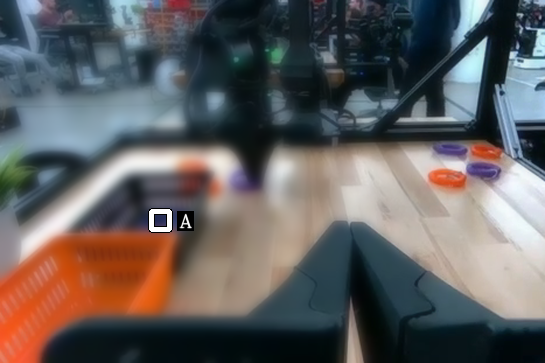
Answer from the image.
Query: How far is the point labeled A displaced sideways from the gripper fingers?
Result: 20.8 cm to the left.
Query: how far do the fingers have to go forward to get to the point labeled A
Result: Still 32.0 cm.
